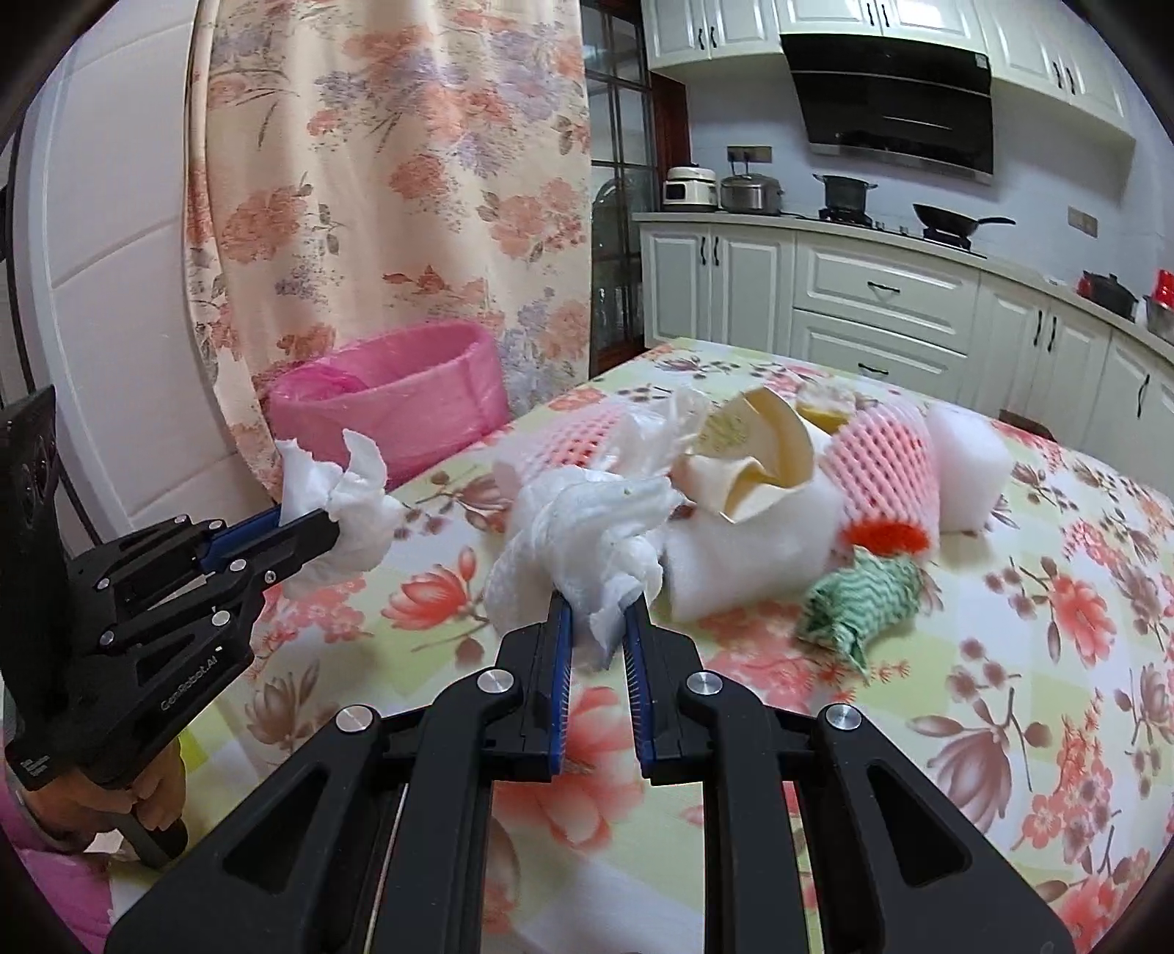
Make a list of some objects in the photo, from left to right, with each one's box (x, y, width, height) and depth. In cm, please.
pink trash bin: [267, 320, 242, 167], 34.3 cm
white rice cooker: [663, 166, 55, 45], 173.1 cm
white foam block: [664, 469, 180, 153], 20.3 cm
green patterned cloth: [796, 547, 126, 132], 16.7 cm
black cooking pot: [814, 174, 63, 40], 134.4 cm
white foam block: [926, 404, 87, 129], 20.5 cm

